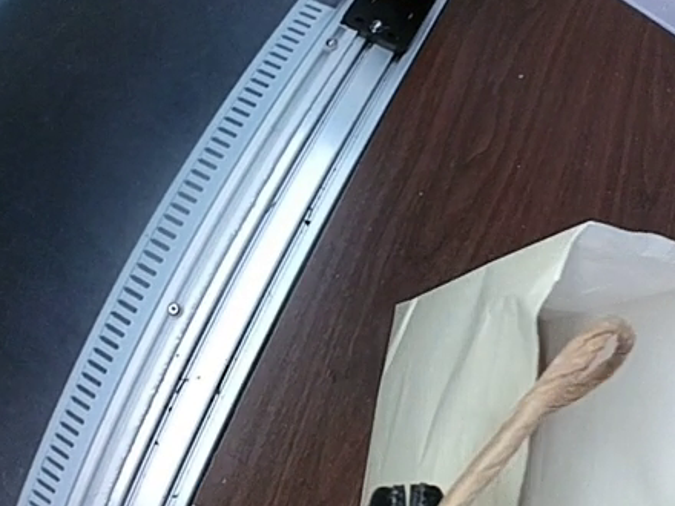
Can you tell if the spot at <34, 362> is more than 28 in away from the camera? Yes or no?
No
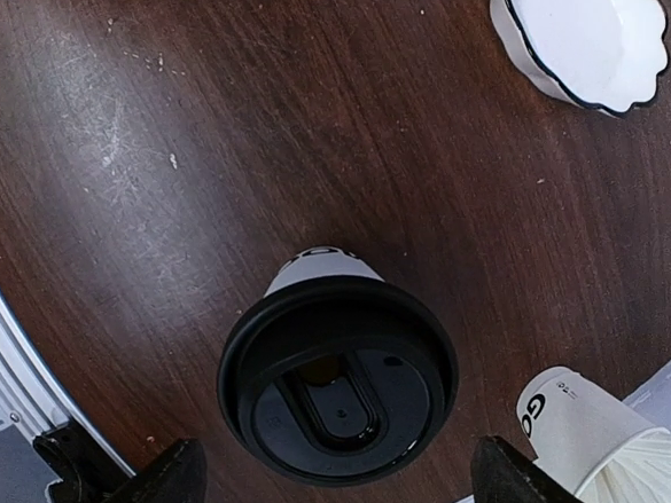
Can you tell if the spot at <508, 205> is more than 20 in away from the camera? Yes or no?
No
